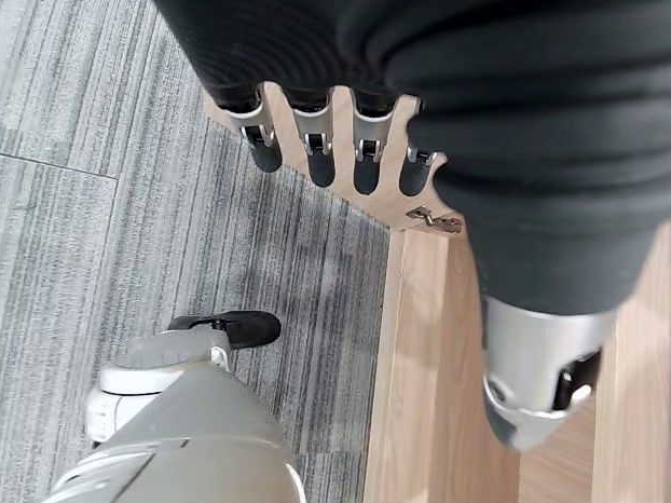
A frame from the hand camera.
Which one is farther, camera-wise: the spot at (118, 271) or the spot at (416, 168)?
spot at (118, 271)
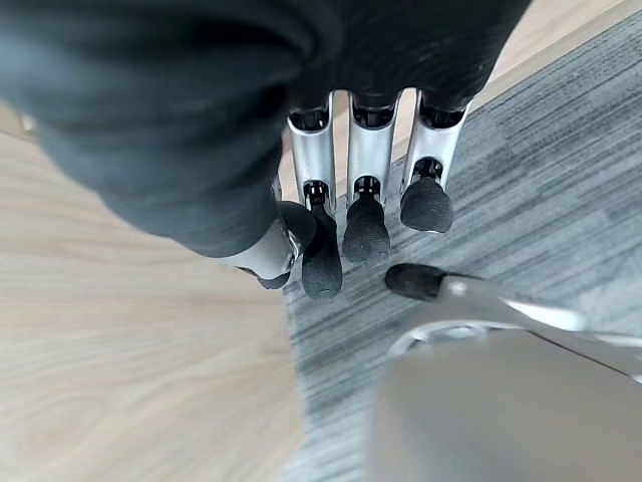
Which one is farther, camera-wise: the spot at (587, 370) or the spot at (532, 277)?
spot at (532, 277)
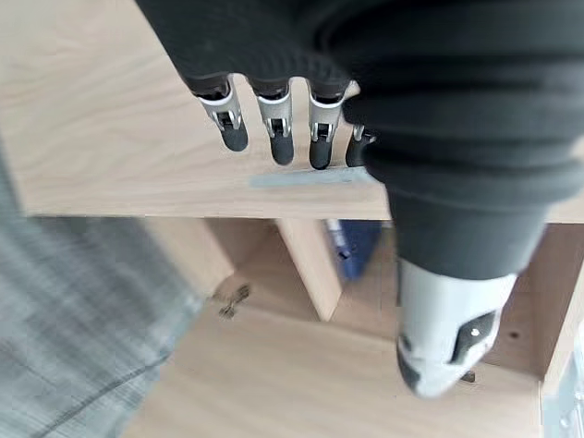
Which one is farther, camera-wise: the spot at (489, 366) or the spot at (224, 156)?
spot at (489, 366)
